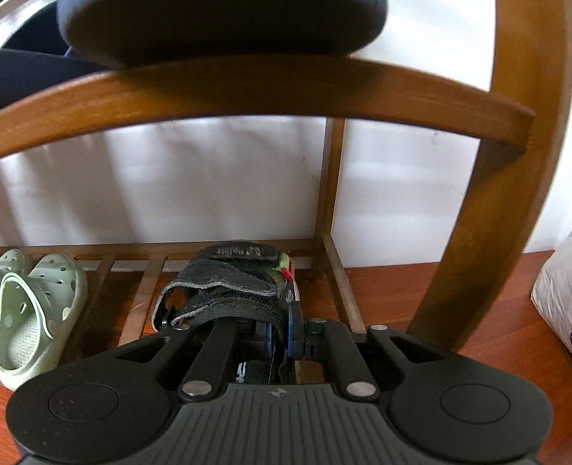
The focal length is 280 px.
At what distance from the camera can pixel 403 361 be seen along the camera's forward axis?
64 mm

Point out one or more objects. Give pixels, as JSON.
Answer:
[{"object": "clogs", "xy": [30, 311]}]

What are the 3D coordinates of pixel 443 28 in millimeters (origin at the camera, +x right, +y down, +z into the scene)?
(179, -232, 215)

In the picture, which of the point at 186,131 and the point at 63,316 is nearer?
the point at 63,316

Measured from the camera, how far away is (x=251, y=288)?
4.40 inches

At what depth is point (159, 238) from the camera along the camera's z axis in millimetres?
327

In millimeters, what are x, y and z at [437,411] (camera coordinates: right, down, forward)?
(32, 37, 43)

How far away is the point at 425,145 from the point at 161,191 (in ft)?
1.037

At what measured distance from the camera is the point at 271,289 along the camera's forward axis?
11.4cm

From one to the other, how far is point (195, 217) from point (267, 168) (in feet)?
0.339

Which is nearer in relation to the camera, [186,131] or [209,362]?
[209,362]

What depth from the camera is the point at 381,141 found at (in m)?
0.290

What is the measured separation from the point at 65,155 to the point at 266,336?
0.330 metres

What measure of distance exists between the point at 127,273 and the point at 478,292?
0.395 meters

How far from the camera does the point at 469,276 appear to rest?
0.083 metres

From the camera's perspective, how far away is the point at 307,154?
0.963 feet

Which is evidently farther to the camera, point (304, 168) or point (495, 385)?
point (304, 168)

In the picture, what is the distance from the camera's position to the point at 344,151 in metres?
0.292
